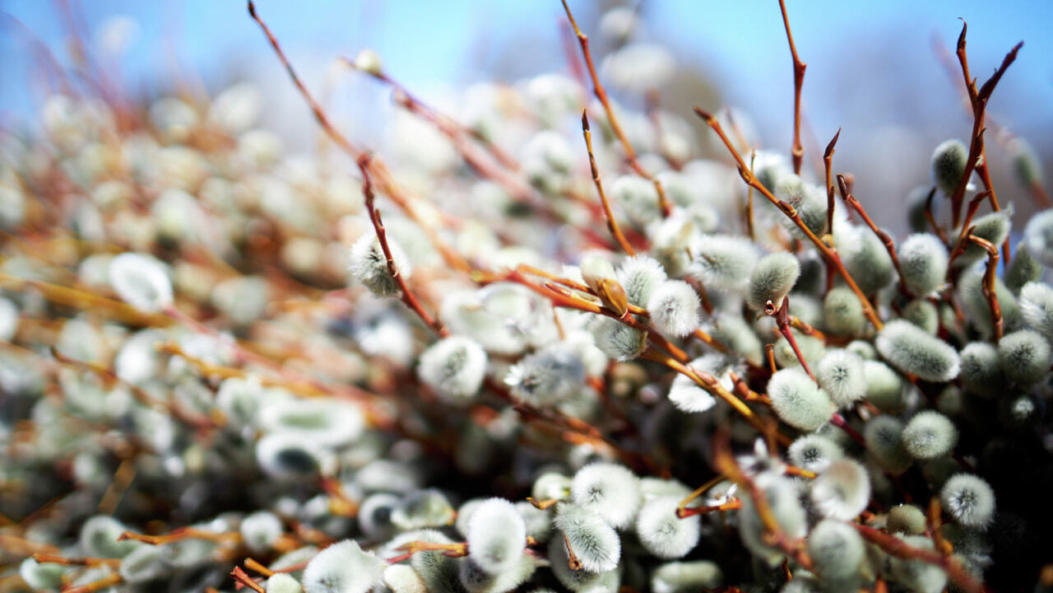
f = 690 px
(1) Can you estimate how wide the white fuzzy catkin at pixel (779,511) actually is?
Solution: Approximately 19 millimeters
